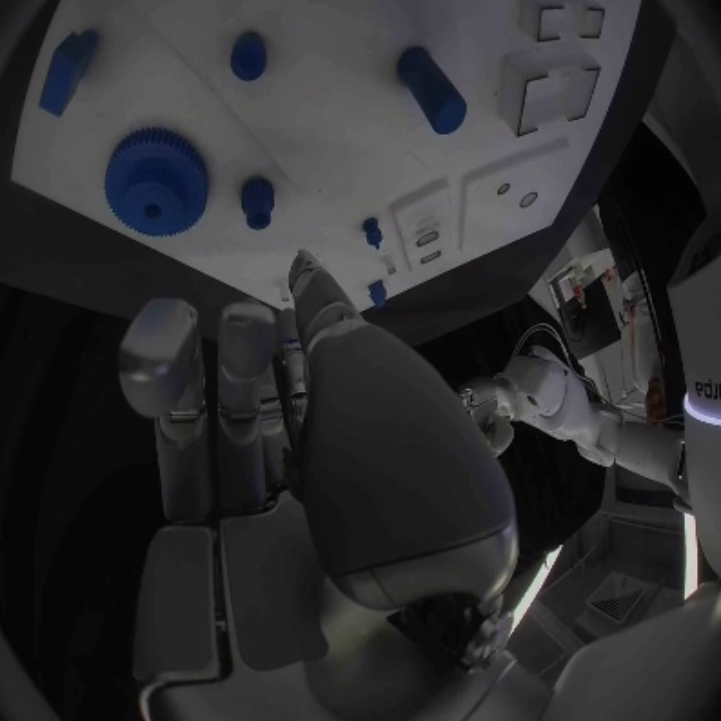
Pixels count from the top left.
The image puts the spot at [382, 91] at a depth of 8.9 centimetres.
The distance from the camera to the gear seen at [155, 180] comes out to 8.0 centimetres.
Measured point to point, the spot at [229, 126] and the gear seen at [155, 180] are 4.5 centimetres apart.
